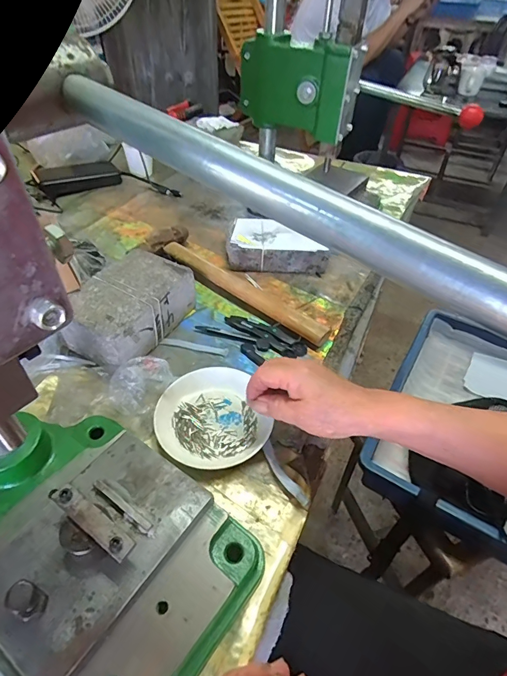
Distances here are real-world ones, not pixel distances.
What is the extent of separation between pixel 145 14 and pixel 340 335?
1450mm

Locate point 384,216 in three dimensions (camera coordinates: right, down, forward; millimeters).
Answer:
(248, -230, 757)

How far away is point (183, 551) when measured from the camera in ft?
0.97

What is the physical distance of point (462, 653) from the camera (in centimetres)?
34.8

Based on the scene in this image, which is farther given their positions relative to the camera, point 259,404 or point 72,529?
point 259,404

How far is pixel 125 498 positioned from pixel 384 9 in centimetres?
210.9

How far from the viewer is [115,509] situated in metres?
0.30

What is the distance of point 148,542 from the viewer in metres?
0.29

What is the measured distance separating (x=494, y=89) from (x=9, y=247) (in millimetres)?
1822

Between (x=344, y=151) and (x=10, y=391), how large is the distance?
7.660 ft

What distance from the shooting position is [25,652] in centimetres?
24.1

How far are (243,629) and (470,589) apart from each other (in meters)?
0.70

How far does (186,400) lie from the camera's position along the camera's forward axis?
43.2 centimetres

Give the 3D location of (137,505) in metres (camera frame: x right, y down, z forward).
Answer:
(-0.089, 0.129, 0.307)

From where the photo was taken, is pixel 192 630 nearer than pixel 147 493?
Yes

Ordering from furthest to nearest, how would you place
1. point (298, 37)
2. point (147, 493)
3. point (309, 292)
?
point (298, 37)
point (309, 292)
point (147, 493)

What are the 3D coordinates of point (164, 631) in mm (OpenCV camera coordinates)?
(-59, 193, 263)

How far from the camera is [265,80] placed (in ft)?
2.06

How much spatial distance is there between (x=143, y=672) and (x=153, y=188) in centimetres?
72.8

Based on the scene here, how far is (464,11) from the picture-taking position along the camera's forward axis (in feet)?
6.81

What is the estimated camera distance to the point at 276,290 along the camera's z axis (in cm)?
57.4

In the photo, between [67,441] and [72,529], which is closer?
[72,529]

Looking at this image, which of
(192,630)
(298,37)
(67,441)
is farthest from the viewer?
(298,37)
